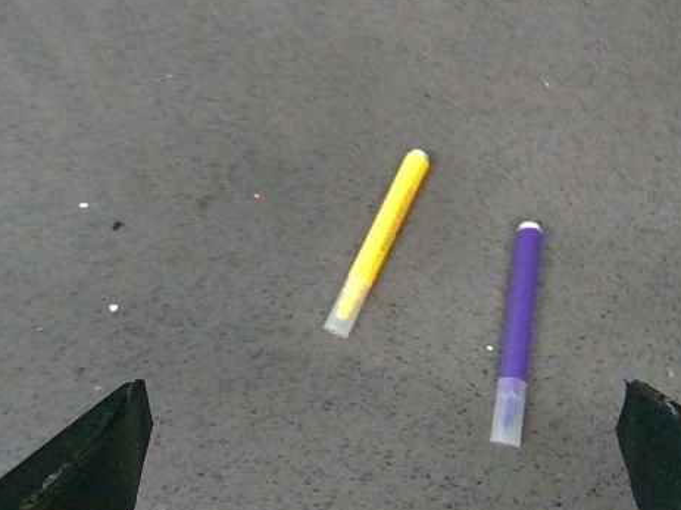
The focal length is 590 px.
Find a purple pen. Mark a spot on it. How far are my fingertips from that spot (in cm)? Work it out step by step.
Where the fingertips would meet: at (375, 405), depth ≈ 10.2 cm
Purple pen: at (522, 288), depth ≈ 33.9 cm
Ahead = object depth - fingertip depth = 33.9 - 10.2 = 23.7 cm
Right of the fingertips ≈ 10.6 cm
Down from the fingertips ≈ -1.8 cm
Total distance = sqrt(ahead^2 + right^2 + down^2) = sqrt(23.7^2 + 10.6^2 + (-1.8)^2) = 26.0 cm
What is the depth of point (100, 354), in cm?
37.3
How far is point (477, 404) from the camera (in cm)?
32.7
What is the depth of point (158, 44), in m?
0.47
